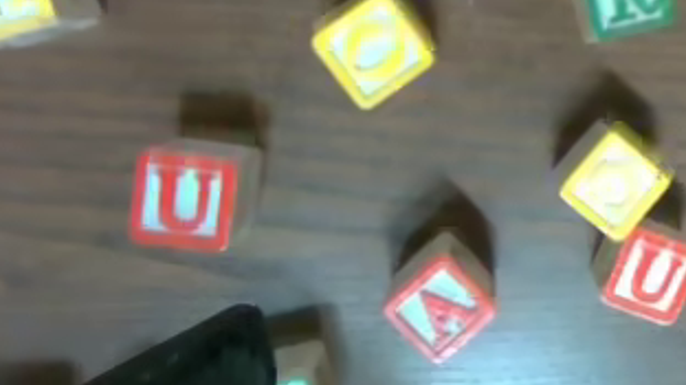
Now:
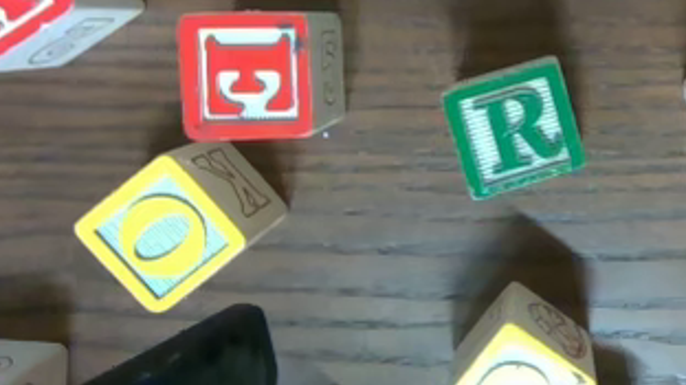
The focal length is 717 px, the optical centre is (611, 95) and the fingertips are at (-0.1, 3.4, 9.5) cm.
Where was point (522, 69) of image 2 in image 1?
out of view
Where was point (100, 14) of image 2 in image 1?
out of view
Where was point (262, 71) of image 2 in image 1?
out of view
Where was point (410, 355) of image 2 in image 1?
[519, 172]
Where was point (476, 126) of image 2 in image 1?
out of view
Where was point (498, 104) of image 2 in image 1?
out of view
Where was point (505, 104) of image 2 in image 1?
out of view
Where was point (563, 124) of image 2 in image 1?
out of view
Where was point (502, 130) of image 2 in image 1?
out of view
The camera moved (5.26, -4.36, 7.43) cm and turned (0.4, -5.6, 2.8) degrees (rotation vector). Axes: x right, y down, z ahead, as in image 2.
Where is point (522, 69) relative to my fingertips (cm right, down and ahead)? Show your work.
In image 1: out of view, so can't triangulate
Depth ≈ 17.9 cm
Right of the camera = (x − centre x) × depth ÷ focal length = (522 − 611) × 17.9 ÷ 717 = -2.2 cm
Down from the camera = (y − centre y) × depth ÷ focal length = (69 − 95) × 17.9 ÷ 717 = -0.6 cm
From the fingertips = (right, down, depth) − fingertips = (-2.2, -0.6, 17.9) − (-0.1, 3.4, 9.5) = (-2.1, -4.0, 8.4) cm
If I closed now, would that point be between the fingertips? no
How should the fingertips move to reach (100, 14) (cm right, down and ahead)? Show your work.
In image 1: out of view, so can't triangulate
Depth ≈ 17.6 cm
Right of the camera ≈ -12.7 cm
Down from the camera ≈ -2.0 cm
From the fingertips = (right, down, depth) − fingertips = (-12.7, -2.0, 17.6) − (-0.1, 3.4, 9.5) = (-12.6, -5.4, 8.1) cm
If I closed now, would that point be between the fingertips? no
